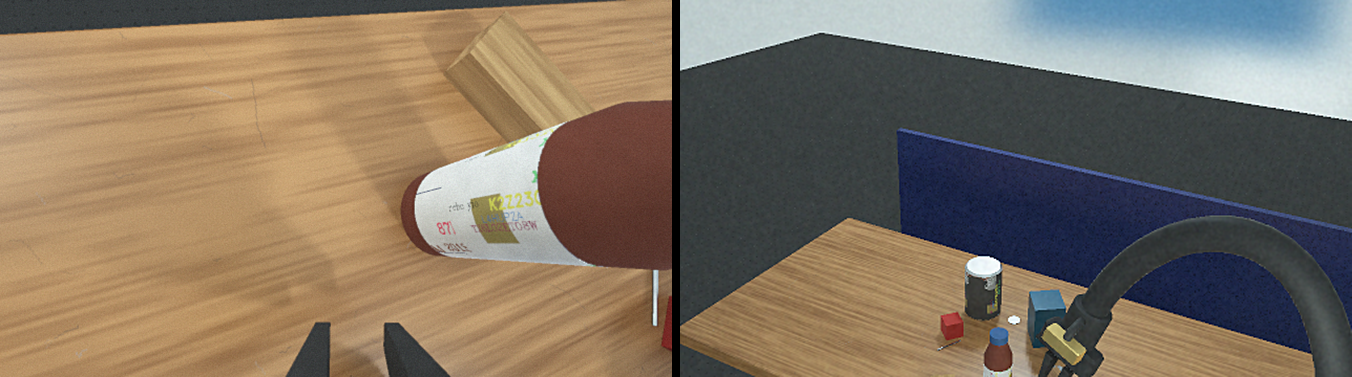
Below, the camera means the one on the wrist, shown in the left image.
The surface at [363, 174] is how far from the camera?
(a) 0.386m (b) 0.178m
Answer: (b)
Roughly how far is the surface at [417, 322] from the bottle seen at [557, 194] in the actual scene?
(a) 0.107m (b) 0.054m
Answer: (a)
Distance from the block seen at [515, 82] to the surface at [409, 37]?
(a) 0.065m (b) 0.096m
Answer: (a)
